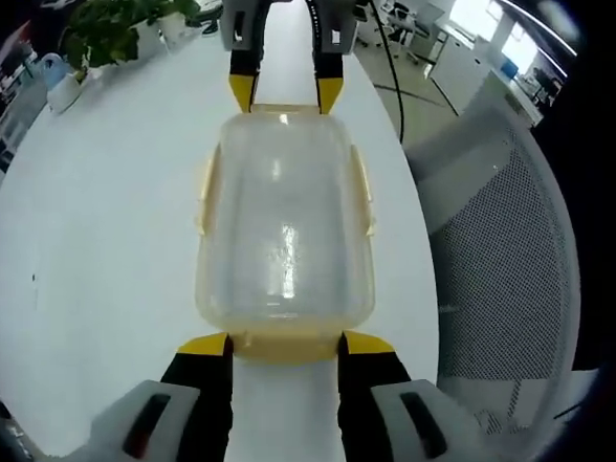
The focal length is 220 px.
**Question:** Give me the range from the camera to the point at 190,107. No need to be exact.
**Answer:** That's 27 centimeters.

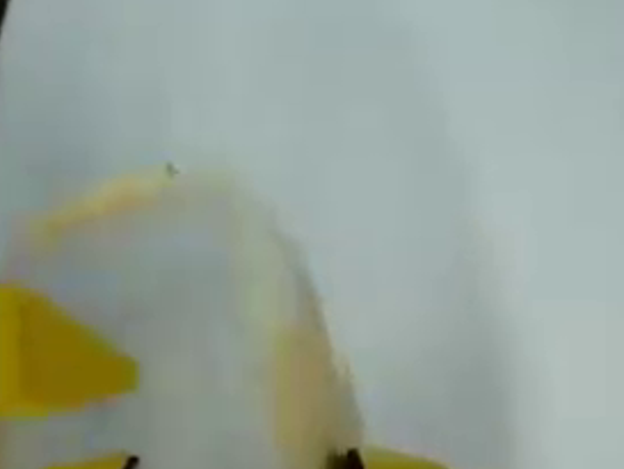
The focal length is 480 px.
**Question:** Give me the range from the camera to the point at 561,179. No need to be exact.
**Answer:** That's 19 centimeters.

